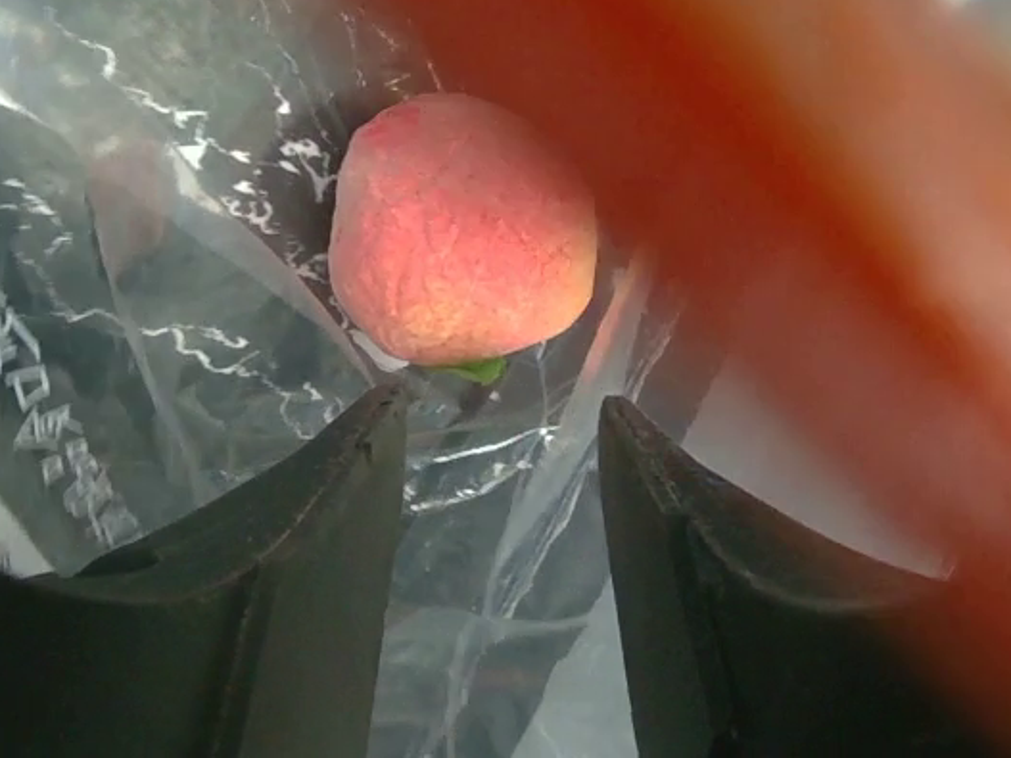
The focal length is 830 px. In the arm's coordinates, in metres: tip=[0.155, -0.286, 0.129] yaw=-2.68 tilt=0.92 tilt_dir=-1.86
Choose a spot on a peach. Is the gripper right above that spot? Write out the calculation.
Peach: at (467, 231)
Where the gripper would land: (233, 291)
Offset right in the picture: about 0.034 m
Offset up in the picture: about 0.021 m
Picture right, in the arm's axes = (cos(yaw), sin(yaw)) = (cos(-2.68), sin(-2.68)) = (-0.895, -0.445)
Picture up, in the arm's axes = (-sin(yaw), cos(yaw)) = (0.445, -0.895)
Move = offset right * picture right + offset up * picture up = 0.034 * (-0.895, -0.445) + 0.021 * (0.445, -0.895) = (-0.021, -0.034) m
New position = tip + move = (0.155, -0.286) + (-0.021, -0.034) = (0.134, -0.320) m
Length of the move = sqrt((-0.021)^2 + (-0.034)^2) = 0.040 m
Lined up (within 0.02 m)? 0.040 >= 0.02, so no
